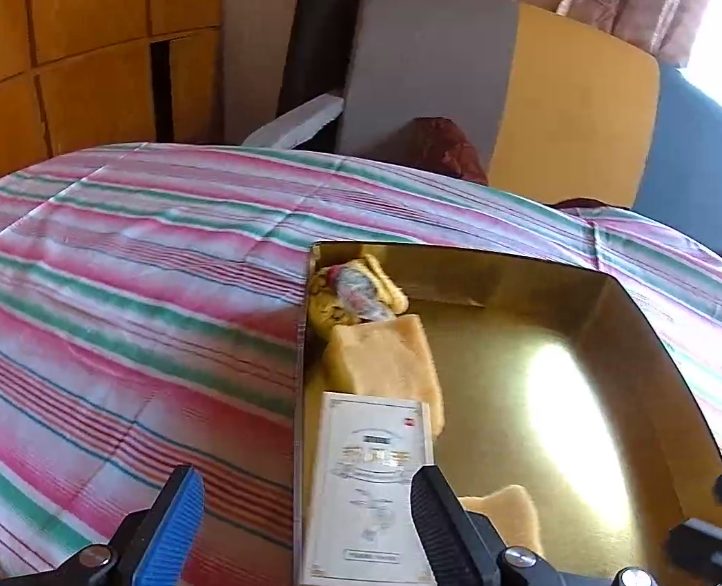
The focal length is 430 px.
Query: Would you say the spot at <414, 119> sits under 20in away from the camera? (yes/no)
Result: No
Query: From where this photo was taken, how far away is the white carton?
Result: 6.2in
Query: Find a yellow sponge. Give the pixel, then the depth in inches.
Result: <385, 361>, 9.6in
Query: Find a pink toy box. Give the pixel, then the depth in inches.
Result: No pink toy box visible
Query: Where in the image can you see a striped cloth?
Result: <109, 326>
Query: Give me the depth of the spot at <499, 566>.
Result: 2.7in
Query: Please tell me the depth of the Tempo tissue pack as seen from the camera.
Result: Not in view
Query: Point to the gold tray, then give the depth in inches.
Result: <661, 361>, 10.5in
